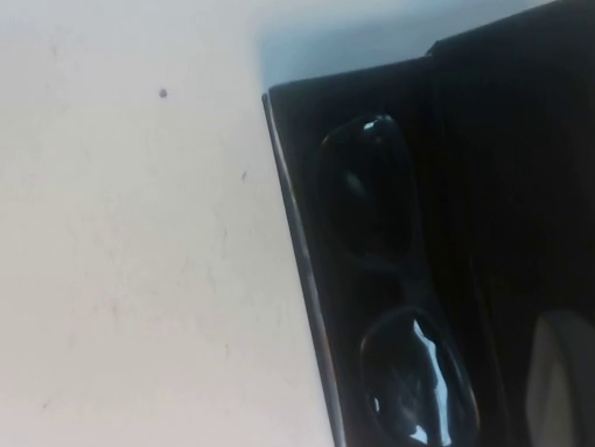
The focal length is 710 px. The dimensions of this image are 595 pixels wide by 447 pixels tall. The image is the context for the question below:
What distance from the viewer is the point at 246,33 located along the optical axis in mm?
298

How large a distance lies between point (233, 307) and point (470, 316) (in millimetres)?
97

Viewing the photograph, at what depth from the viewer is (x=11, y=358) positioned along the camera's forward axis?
29.0 cm

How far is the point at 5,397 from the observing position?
28.9cm

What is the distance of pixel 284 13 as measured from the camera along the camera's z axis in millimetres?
298

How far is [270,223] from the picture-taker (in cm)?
29.7

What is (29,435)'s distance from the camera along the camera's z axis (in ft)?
0.950

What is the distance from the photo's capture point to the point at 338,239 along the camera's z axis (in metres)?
0.269

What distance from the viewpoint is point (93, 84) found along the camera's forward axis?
295 millimetres

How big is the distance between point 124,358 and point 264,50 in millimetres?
139

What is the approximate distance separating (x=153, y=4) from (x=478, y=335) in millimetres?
188

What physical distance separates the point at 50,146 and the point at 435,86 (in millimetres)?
156

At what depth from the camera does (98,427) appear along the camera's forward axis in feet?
0.953

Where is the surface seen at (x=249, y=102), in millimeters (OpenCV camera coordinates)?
(-20, -51, 299)

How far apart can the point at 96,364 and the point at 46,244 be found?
0.053m

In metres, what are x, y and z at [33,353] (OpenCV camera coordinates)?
(-0.106, 0.052, 0.290)

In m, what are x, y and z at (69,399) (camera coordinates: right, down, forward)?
(-0.092, 0.071, 0.290)

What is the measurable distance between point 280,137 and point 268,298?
0.234ft
